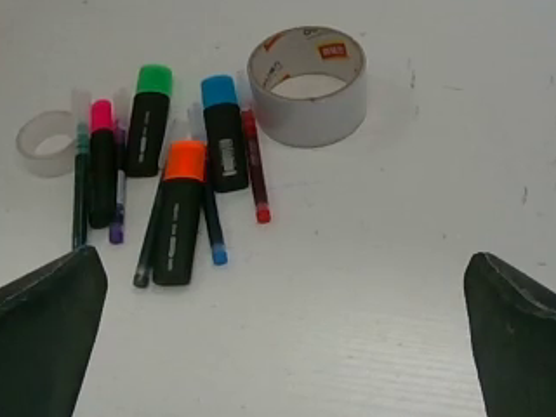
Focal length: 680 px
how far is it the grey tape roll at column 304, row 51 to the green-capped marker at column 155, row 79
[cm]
It comes to 11.8 centimeters.
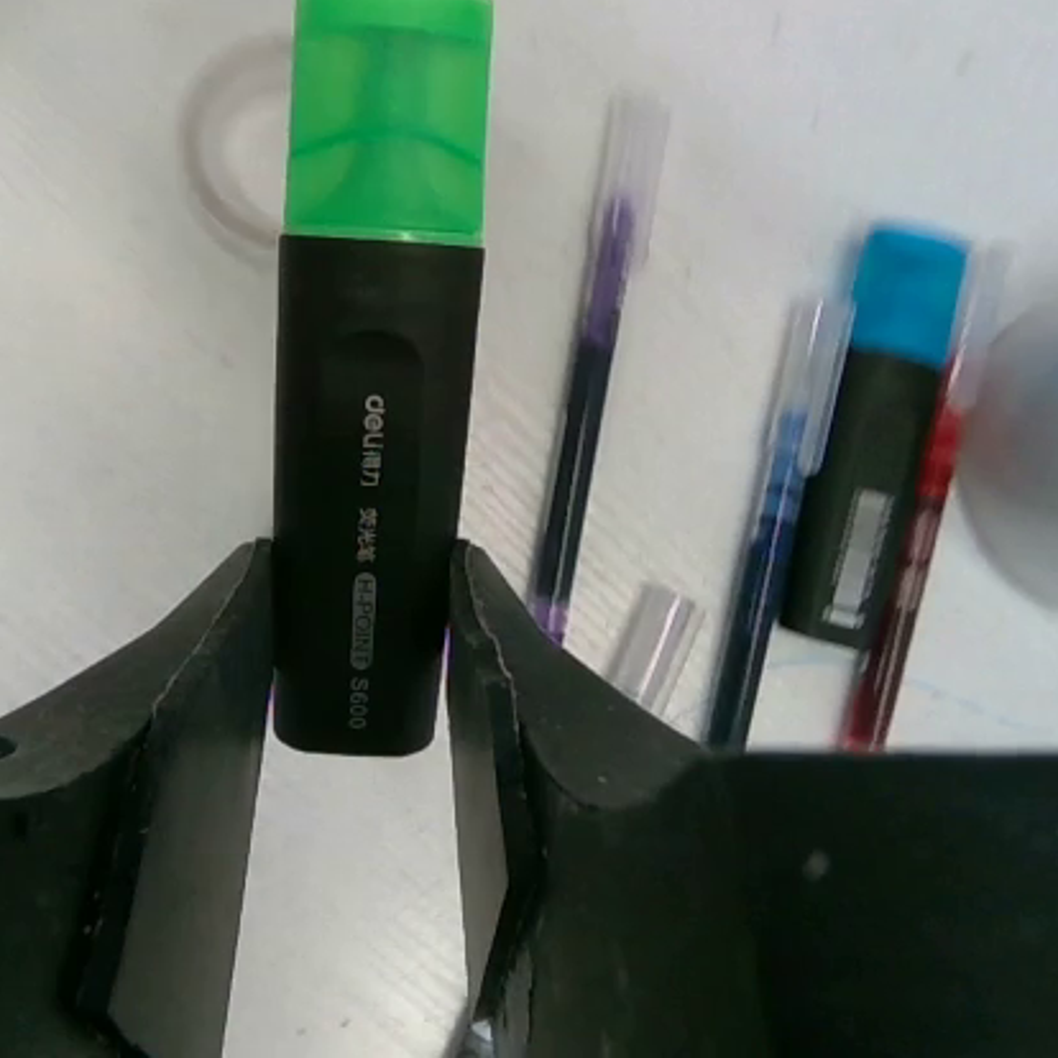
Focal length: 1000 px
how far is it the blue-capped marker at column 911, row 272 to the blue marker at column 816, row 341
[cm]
It comes to 2.7 centimeters.
